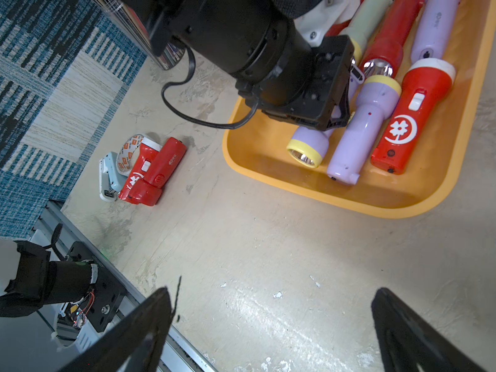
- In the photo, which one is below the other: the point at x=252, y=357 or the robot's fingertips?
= The point at x=252, y=357
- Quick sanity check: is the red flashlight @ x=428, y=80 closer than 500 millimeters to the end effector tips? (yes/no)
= Yes
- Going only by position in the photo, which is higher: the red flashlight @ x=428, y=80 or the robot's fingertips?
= The red flashlight @ x=428, y=80
